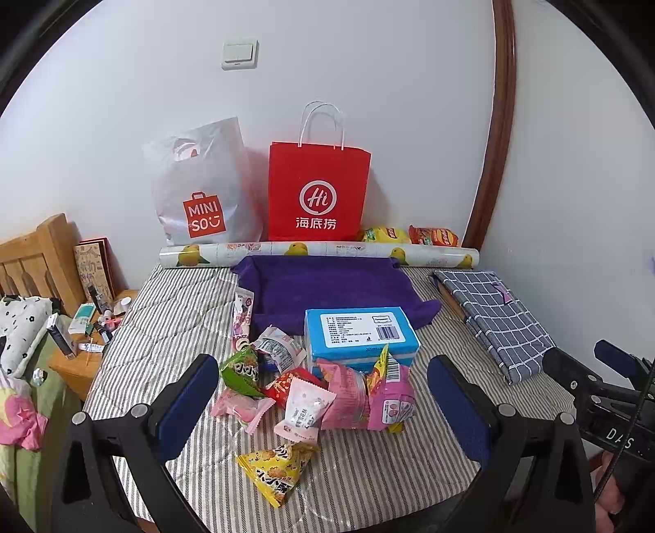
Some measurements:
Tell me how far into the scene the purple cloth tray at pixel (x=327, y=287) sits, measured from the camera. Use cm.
52.5
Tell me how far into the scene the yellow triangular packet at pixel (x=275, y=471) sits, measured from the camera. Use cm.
19.1
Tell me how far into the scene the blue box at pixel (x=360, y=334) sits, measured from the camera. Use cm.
34.0
